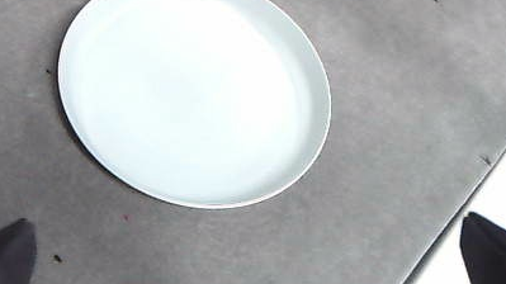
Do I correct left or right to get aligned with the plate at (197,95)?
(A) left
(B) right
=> A
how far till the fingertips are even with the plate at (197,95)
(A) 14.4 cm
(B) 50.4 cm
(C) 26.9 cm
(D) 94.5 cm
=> C
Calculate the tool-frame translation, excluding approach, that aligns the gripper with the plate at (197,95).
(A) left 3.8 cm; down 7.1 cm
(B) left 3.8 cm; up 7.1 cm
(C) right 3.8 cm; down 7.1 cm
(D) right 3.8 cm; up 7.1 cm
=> A
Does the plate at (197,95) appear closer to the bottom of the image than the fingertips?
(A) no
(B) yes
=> A
